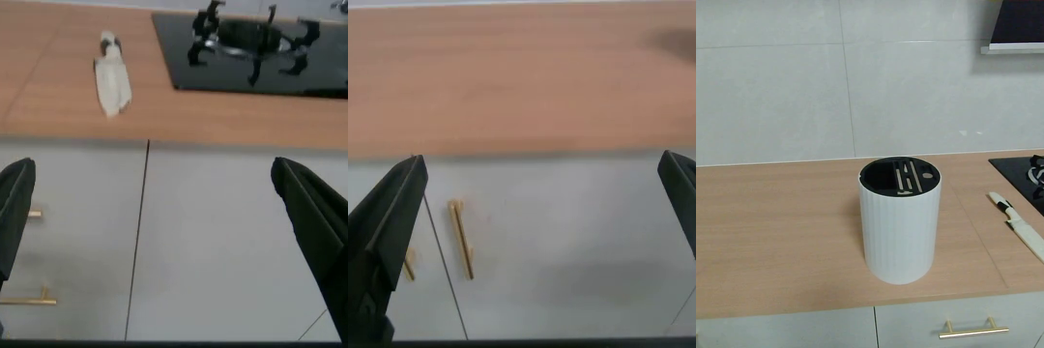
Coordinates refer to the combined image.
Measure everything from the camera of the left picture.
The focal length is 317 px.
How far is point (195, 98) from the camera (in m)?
0.38
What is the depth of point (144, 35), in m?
0.58
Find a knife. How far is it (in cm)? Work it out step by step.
Location: (112, 79)
Edges: (95, 76), (127, 70)
Apparent span = √((127 - 95)² + (76 - 70)²) = 33 px
Real span ≈ 4.2 cm
Distance = focal length · real span / apparent span = 317 · 4.2 / 33 = 40.3 cm
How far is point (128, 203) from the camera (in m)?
0.41
